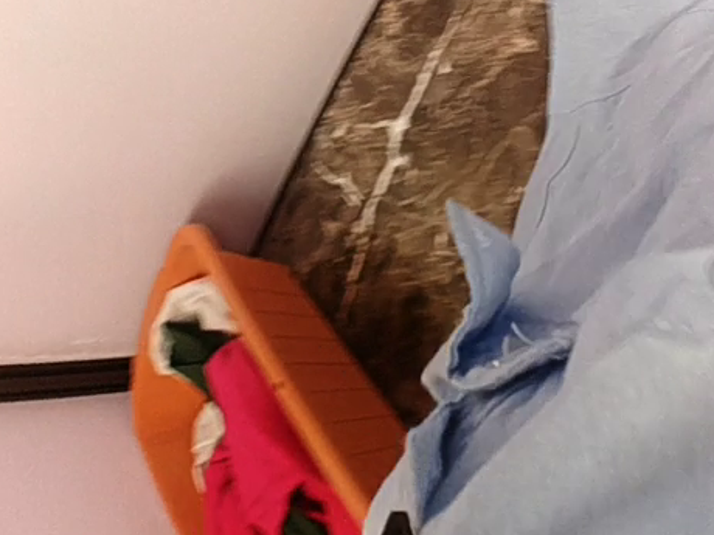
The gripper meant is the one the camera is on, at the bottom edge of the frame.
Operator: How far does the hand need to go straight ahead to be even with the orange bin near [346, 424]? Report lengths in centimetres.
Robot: 18.8
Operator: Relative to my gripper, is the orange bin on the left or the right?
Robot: left
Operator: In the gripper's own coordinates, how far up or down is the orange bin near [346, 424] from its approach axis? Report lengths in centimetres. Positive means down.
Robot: 14.6
